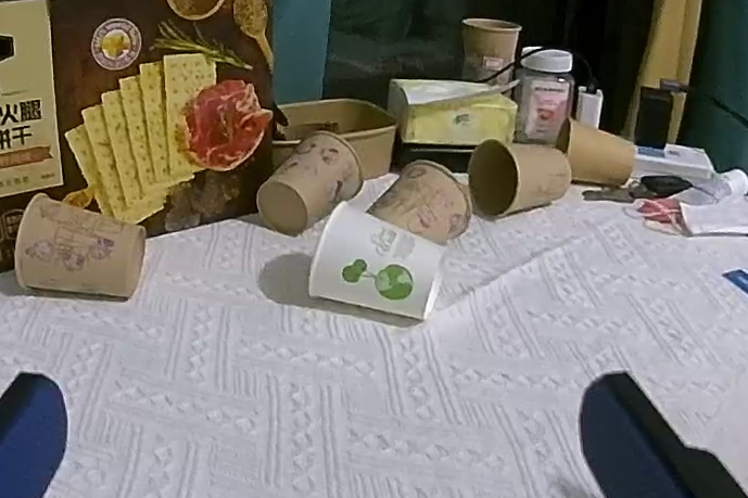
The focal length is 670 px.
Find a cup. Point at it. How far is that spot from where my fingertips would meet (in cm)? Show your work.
Where the fingertips would meet: pixel (320, 365), depth ~ 13.1 cm
Cup: pixel (427, 203), depth ~ 52.3 cm
Forward = object depth - fingertip depth = 52.3 - 13.1 = 39.2 cm
Right of the fingertips ~ 8.3 cm
Down from the fingertips ~ -2.5 cm
Distance = sqrt(forward**2 + right**2 + down**2) = sqrt(39.2**2 + 8.3**2 + (-2.5)**2) = 40.1 cm
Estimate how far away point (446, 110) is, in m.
0.692
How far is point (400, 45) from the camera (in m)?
1.532
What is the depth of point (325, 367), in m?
0.418
